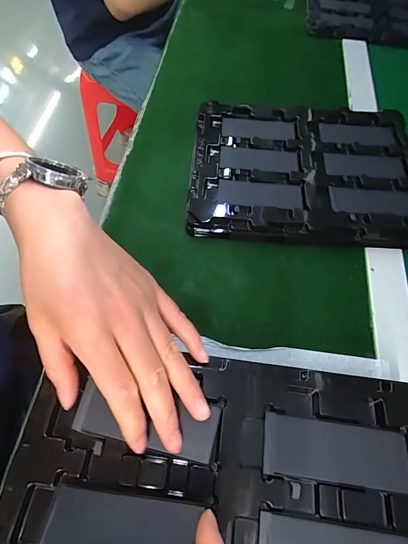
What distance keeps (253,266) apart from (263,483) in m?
0.196

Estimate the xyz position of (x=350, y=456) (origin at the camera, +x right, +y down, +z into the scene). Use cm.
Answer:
(9.8, 12.4, 22.6)

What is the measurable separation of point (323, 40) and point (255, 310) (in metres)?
0.538

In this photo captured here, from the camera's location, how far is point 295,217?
14.58 inches

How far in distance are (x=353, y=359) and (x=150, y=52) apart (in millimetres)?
904

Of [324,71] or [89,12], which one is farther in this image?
[89,12]

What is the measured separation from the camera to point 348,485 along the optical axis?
21.8 centimetres

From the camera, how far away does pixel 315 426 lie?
235mm

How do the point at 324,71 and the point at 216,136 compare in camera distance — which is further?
the point at 324,71

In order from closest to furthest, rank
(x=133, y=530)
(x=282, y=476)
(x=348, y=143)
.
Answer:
(x=133, y=530) < (x=282, y=476) < (x=348, y=143)

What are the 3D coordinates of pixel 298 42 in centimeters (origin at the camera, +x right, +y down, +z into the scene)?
(16.9, -41.1, 60.4)

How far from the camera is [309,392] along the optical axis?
24.3 centimetres

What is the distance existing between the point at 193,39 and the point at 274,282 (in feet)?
1.572

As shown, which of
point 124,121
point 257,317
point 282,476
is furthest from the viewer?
point 124,121

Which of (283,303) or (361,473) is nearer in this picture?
(361,473)

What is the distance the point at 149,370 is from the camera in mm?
211

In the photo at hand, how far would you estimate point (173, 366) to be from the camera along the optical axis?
223 mm

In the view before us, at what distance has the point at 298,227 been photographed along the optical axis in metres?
0.361

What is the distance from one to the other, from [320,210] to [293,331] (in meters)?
0.145

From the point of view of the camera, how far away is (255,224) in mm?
362

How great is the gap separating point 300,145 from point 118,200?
23.7cm

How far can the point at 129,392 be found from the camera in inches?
7.98

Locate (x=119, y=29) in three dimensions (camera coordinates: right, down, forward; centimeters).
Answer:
(-20.3, -58.5, 81.4)
